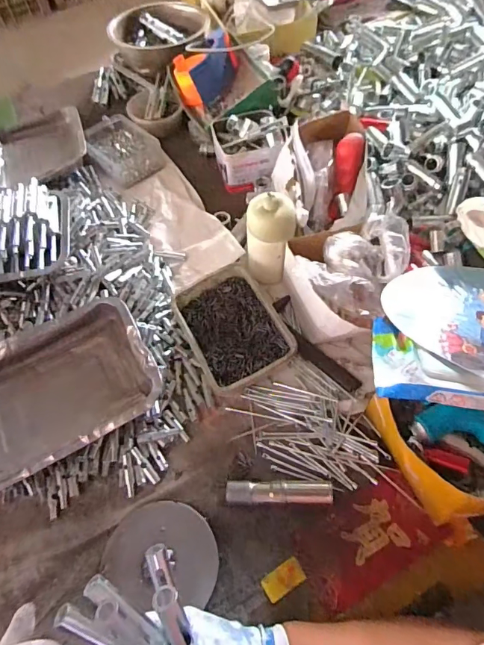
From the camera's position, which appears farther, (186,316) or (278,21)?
(278,21)

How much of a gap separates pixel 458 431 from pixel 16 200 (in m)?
0.68

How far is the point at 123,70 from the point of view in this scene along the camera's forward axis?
3.311 ft

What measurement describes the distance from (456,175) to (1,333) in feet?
2.33

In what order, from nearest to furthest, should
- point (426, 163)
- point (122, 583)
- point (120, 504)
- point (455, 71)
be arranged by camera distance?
point (122, 583) → point (120, 504) → point (426, 163) → point (455, 71)

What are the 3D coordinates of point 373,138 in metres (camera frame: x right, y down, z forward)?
(0.219, -0.306, 0.703)

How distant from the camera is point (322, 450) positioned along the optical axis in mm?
521

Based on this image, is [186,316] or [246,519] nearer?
[246,519]

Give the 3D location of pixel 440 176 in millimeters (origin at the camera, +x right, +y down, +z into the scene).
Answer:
(318, -234, 678)

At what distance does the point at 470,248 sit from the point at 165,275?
17.93 inches

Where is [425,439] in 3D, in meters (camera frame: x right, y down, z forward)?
(0.189, 0.120, 0.435)

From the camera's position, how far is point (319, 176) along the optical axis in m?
0.60

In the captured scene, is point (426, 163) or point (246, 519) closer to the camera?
point (246, 519)

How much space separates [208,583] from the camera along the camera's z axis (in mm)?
451

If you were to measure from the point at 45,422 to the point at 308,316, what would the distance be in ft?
1.22

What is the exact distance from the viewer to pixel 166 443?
535mm

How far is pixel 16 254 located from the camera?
612mm

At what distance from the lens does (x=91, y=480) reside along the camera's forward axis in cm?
51.9

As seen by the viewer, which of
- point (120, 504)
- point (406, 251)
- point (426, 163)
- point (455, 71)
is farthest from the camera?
point (455, 71)

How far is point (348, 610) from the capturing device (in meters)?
0.44

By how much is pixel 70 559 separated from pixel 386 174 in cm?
68.8

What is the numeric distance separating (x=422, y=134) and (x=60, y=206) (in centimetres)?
59.5

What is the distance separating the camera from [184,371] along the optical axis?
0.59 metres
